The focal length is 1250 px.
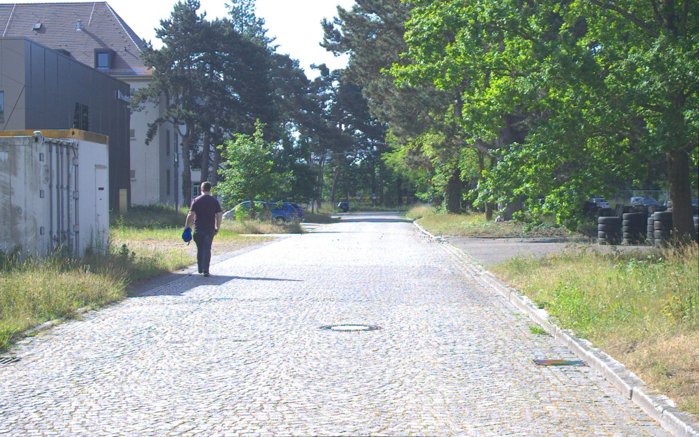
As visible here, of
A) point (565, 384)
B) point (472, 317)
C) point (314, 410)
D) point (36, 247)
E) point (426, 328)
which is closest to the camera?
point (314, 410)

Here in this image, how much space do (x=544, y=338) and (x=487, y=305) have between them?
4358 mm

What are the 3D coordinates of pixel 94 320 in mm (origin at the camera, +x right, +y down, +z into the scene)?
(-3199, 1339, 15761)

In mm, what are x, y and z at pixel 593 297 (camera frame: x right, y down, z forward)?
(3075, 1035, 15593)

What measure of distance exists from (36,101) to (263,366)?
57.7 meters

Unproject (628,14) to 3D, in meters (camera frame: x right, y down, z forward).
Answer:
(6.20, -4.37, 27.53)

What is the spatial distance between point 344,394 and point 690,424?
2.79 metres

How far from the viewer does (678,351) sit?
10.8m

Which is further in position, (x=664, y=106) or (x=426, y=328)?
(x=664, y=106)

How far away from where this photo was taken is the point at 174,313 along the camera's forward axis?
1667 centimetres

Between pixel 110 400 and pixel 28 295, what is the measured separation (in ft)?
23.5

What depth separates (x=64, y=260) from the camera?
20.0 meters

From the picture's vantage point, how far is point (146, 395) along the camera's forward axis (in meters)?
9.86

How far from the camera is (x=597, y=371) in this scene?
11352 mm

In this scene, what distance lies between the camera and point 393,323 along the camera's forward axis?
15.6 metres

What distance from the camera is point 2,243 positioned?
2171 centimetres

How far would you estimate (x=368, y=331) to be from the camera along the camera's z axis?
47.7 ft

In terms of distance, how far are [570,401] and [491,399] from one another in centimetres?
60

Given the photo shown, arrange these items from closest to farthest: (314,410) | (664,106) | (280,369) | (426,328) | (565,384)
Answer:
(314,410) < (565,384) < (280,369) < (426,328) < (664,106)

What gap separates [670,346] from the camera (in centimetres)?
1127

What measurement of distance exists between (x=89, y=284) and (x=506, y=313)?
5953mm

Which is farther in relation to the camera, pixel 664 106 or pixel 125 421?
pixel 664 106

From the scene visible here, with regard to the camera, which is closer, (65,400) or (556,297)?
(65,400)
